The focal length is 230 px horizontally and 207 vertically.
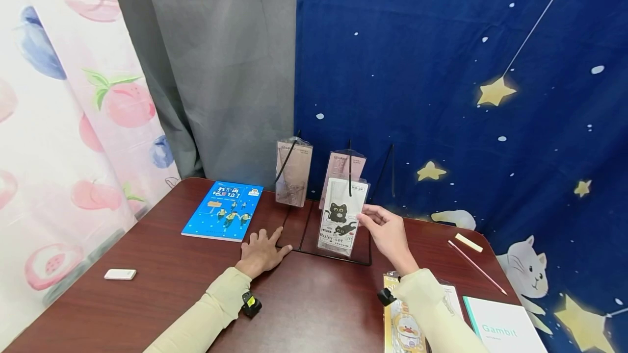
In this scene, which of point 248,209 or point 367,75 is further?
point 248,209

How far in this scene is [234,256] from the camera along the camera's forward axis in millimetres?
567

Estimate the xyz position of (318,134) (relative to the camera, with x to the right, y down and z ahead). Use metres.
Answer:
(-0.004, -0.117, 0.594)

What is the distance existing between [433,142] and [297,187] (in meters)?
0.367

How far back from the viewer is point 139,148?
0.582 metres

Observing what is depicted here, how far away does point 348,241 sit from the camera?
1.728 ft

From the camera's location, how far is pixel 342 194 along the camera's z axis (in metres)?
0.484

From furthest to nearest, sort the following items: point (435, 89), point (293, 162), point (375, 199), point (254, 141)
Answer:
1. point (375, 199)
2. point (254, 141)
3. point (293, 162)
4. point (435, 89)

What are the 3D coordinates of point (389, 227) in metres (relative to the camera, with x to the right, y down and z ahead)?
(0.133, 0.110, 0.441)

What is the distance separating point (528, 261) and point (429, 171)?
0.332 meters

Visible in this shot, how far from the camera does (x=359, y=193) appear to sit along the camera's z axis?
0.471m

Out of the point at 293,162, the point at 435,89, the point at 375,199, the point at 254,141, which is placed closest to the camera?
the point at 435,89

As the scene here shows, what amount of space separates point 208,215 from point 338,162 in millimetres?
389

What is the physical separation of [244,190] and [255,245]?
0.817 feet

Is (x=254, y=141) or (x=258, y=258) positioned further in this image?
(x=254, y=141)

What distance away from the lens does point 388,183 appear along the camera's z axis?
663 mm

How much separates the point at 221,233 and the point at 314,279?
26.5cm

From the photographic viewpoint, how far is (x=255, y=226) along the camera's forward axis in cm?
62.7

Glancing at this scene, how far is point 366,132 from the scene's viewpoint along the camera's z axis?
57.1cm

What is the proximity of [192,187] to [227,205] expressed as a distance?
15.2 cm

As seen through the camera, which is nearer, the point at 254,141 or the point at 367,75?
the point at 367,75

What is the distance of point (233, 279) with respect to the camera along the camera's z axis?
422 millimetres

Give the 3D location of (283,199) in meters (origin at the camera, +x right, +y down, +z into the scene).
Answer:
(-0.102, 0.073, 0.660)
